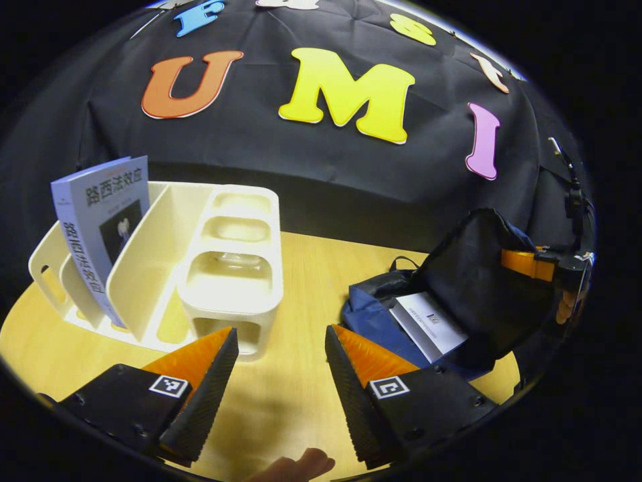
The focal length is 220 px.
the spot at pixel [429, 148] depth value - 481 mm
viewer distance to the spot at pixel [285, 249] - 505 mm
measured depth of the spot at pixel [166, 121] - 367 mm
